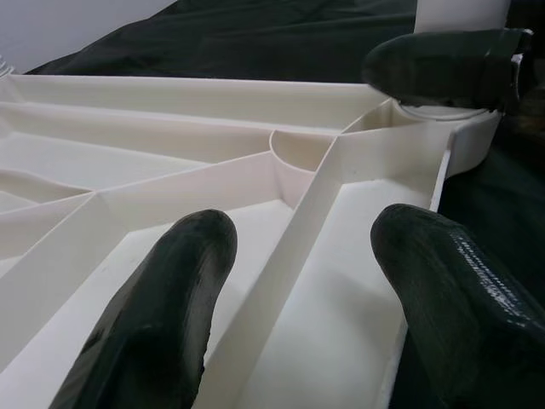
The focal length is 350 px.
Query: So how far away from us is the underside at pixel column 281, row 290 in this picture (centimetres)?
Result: around 14.0 centimetres
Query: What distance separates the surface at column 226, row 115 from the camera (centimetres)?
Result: around 22.9 centimetres
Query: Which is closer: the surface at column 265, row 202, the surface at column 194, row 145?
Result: the surface at column 265, row 202
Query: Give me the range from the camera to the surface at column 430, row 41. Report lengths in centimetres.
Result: around 13.8 centimetres
